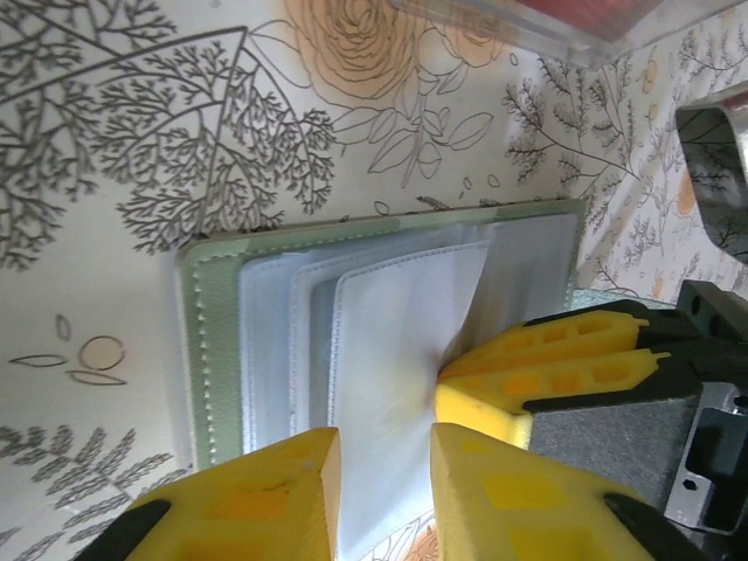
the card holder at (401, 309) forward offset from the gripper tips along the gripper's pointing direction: 0.044m.
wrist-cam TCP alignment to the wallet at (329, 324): Left: 0.014m / up: 0.012m.
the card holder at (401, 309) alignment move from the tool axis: Right: 0.005m / up: 0.008m.
